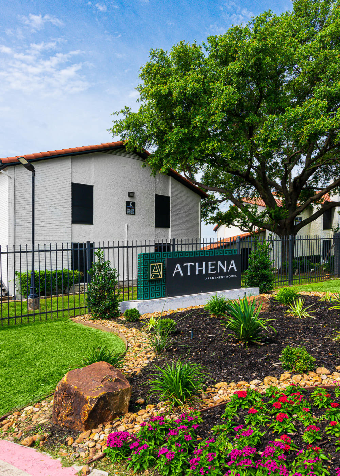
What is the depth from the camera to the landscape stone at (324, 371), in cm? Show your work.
Edge pixels: (316, 372), (331, 372)
Physical size across the line of sight ~ 20.1 cm
Size in the image = 331 - 316 = 15 px
Focal length ~ 320 px
Depth = focal length * physical size / size in the image = 320 * 20.1 / 15 = 428.8 cm
